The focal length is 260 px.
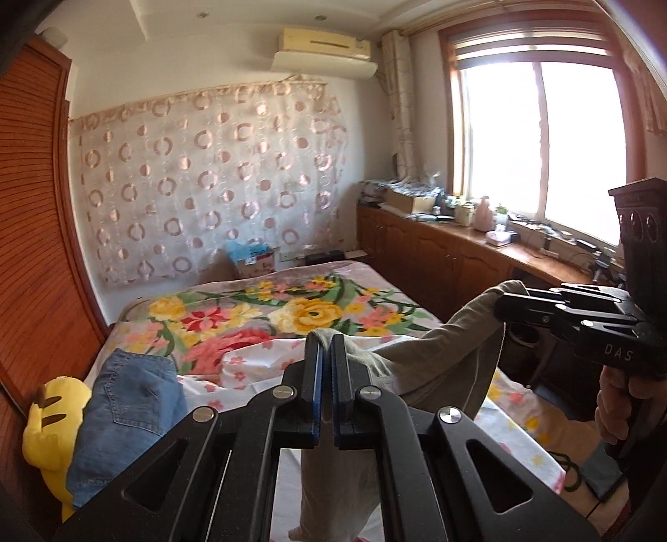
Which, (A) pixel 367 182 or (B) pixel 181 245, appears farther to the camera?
(A) pixel 367 182

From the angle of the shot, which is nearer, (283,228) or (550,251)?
(550,251)

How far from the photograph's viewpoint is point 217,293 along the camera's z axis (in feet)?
4.058

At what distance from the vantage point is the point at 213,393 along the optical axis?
1.307ft

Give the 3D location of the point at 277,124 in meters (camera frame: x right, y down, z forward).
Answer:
(-0.387, -1.210, 1.701)

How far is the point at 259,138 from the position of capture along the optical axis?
1699 mm

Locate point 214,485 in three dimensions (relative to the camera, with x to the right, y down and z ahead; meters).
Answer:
(-0.031, 0.055, 0.049)

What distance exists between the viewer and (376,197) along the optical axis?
2.073 m

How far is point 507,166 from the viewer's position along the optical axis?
4.439ft

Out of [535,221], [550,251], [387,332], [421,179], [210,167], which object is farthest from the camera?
[421,179]

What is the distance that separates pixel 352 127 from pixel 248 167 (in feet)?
3.125

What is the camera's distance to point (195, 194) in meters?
1.659

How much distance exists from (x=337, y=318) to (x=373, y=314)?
0.163 m

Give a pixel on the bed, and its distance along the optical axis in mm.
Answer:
[250,308], 1126 mm

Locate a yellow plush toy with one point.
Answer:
(50, 425)

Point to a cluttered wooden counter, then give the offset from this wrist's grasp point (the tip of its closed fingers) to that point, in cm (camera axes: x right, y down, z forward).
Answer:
(479, 249), offset (85.2, -21.3, 114.4)

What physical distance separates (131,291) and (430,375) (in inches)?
89.15

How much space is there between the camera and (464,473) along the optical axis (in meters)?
0.042

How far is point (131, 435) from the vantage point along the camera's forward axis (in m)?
0.207

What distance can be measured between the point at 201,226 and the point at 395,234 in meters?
1.477
